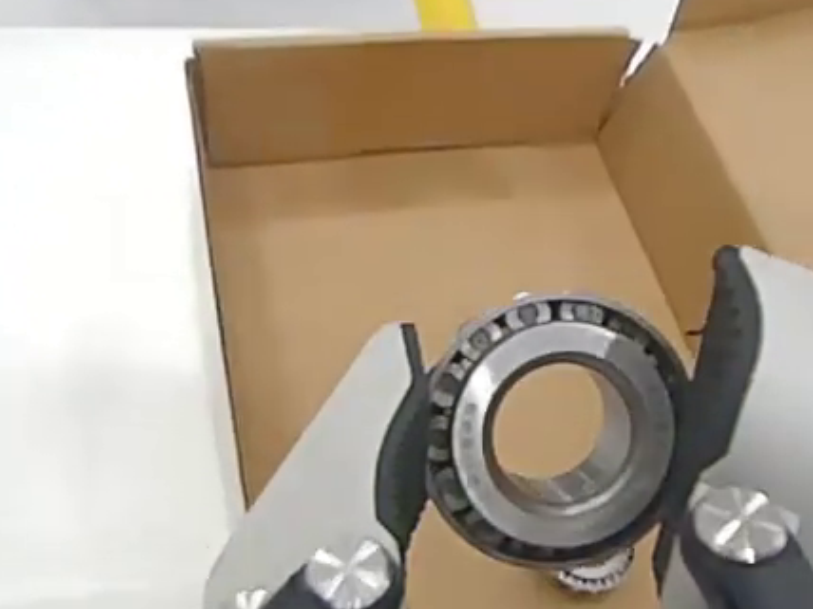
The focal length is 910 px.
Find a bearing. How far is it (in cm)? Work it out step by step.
Position in the image: (563, 340)
Edges: (557, 298), (557, 573)
Size in pixels = 573 - 298 = 275 px
Physical size ≈ 3.8 cm
Distance = focal length × physical size / size in pixels = 910 × 3.8 / 275 = 12.6 cm
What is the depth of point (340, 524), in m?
0.10
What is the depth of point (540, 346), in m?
0.12
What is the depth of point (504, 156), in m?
0.46
